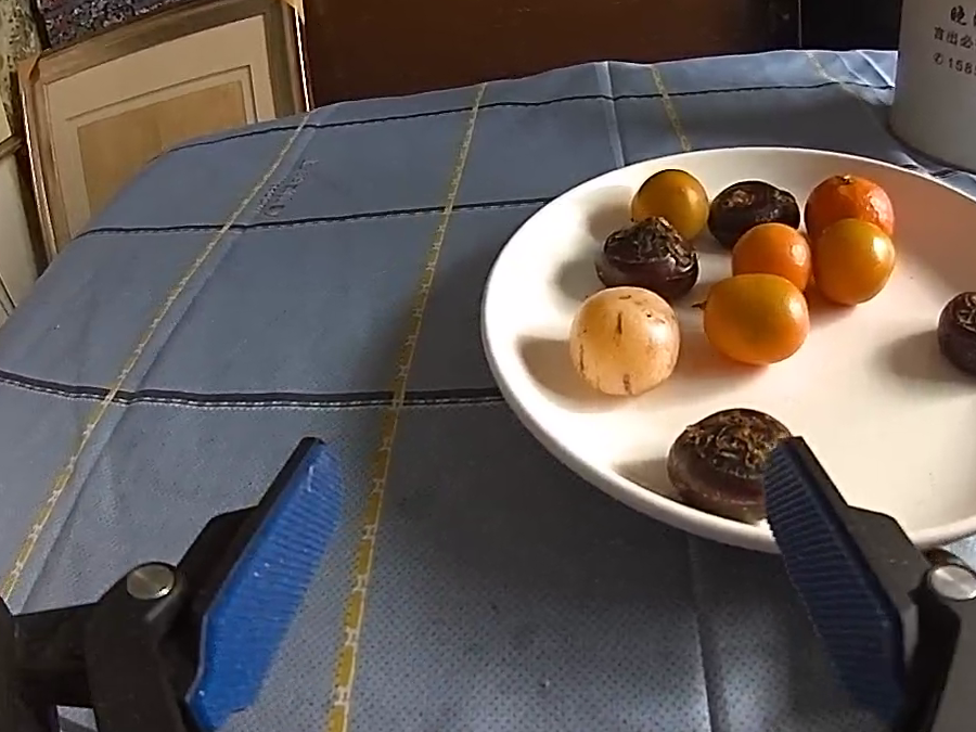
(1) If you faced the camera, which of your ears, right or left, would be farther from the wide white oval ceramic dish at <919, 441>?
Solution: Right.
(2) Suppose the image is mirrored across its horizontal midline. Is the wide white oval ceramic dish at <919, 441> then left or right of centre?
Solution: Right.
